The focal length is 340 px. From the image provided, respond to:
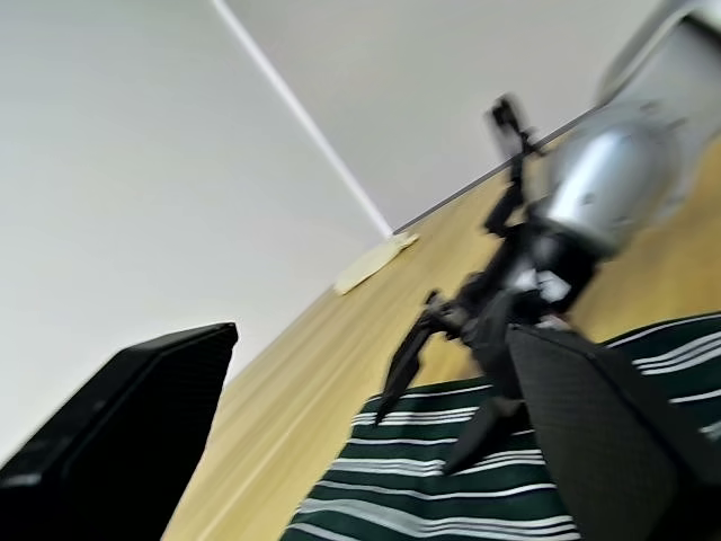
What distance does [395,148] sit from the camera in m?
0.85

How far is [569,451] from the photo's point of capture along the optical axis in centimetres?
7.3

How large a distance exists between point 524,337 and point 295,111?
980 millimetres

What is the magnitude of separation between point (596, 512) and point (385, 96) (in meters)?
0.88

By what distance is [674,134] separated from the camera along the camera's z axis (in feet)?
0.56

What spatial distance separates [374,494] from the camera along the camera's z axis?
23.2 centimetres

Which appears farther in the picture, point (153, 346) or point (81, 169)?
point (81, 169)

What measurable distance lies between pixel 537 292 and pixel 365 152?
80.3 centimetres

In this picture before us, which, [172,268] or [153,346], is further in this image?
[172,268]

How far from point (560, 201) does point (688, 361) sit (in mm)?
101

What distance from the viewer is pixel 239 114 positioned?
81.9 cm

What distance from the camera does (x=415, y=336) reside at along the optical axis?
235 mm

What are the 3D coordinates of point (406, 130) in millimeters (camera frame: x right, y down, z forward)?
(92, -385, 812)

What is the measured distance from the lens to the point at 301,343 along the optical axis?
2.142 feet

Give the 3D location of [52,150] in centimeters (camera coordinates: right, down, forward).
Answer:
(-56.6, -25.4, 60.7)

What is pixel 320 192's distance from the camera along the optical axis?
0.90m

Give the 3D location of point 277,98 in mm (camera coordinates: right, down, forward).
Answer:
(-232, -501, 885)

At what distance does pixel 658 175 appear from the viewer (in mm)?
173

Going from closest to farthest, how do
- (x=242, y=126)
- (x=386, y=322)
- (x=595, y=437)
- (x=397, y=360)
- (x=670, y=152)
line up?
1. (x=595, y=437)
2. (x=670, y=152)
3. (x=397, y=360)
4. (x=386, y=322)
5. (x=242, y=126)

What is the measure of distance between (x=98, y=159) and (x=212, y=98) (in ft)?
0.94

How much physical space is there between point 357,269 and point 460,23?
0.53 metres

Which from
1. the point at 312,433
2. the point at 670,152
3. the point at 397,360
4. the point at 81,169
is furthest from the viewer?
the point at 81,169
